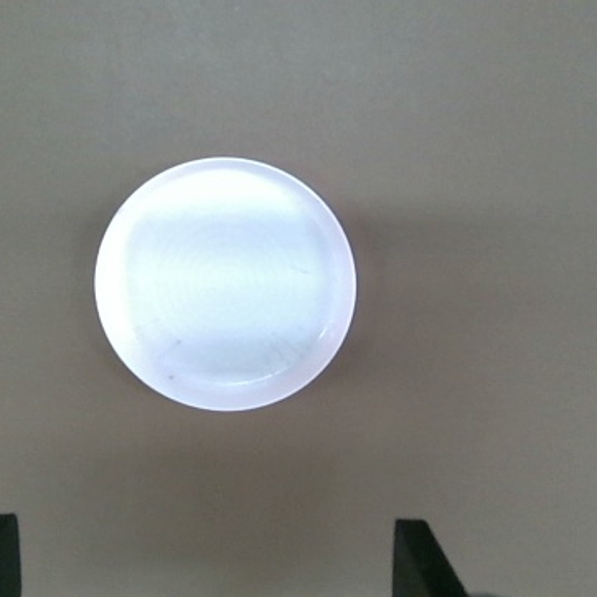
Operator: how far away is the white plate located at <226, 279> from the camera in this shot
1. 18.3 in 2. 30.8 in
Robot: 1
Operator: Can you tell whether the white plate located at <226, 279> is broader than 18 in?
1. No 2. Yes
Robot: 1
